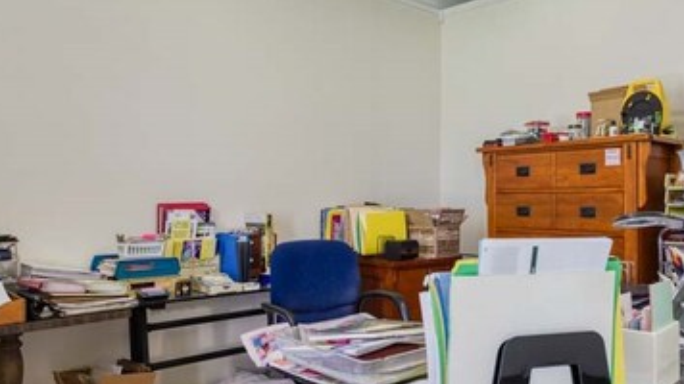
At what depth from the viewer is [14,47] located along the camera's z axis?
113 inches

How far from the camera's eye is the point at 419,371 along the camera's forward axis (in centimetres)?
138

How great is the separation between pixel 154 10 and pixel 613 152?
2.59 metres

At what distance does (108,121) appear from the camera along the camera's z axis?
3117mm

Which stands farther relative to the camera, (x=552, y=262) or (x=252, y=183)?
(x=252, y=183)

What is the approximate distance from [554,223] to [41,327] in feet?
8.27

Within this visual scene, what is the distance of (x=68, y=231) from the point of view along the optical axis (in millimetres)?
2996

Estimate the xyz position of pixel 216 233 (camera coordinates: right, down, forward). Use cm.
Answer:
(-67, 23, 332)

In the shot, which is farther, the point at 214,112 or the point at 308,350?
the point at 214,112

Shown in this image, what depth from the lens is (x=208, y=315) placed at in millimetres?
3219

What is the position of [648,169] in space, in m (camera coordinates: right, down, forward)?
(1.64, -0.12, 2.78)

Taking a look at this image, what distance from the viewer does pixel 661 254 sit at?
100 inches

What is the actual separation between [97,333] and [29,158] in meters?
0.89

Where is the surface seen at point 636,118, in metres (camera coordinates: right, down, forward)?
(1.65, -0.41, 2.90)

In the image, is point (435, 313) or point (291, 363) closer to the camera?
point (435, 313)

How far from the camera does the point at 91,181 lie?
307 centimetres

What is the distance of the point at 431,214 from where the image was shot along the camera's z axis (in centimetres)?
362

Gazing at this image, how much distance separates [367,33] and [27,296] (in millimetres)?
2642

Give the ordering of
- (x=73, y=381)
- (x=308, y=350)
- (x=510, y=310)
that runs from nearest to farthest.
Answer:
1. (x=510, y=310)
2. (x=308, y=350)
3. (x=73, y=381)

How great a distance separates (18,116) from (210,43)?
102 centimetres

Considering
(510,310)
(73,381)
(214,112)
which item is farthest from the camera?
(214,112)

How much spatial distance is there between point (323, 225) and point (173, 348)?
113 centimetres

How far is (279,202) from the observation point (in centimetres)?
367
